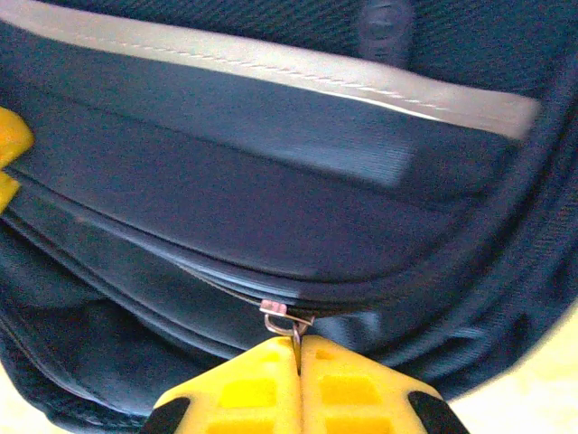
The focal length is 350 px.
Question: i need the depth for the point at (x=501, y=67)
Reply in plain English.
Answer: From the lens, the point at (x=501, y=67) is about 0.088 metres away.

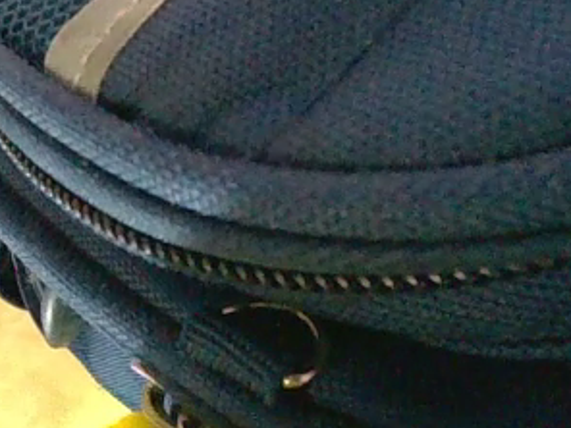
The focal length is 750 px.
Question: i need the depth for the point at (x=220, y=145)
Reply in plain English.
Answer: From the lens, the point at (x=220, y=145) is about 0.073 metres away.

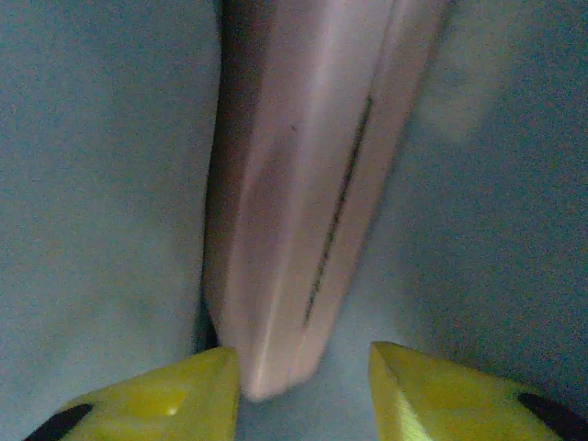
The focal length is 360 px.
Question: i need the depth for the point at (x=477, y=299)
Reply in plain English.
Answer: From the lens, the point at (x=477, y=299) is about 0.079 metres away.

